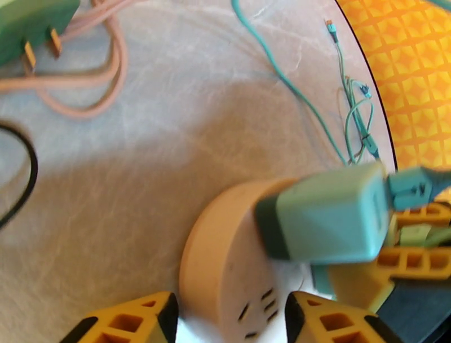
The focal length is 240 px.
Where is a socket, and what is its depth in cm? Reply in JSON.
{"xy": [229, 293], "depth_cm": 8.0}
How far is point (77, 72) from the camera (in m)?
0.08
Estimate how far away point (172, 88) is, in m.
0.11
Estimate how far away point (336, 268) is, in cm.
9.2
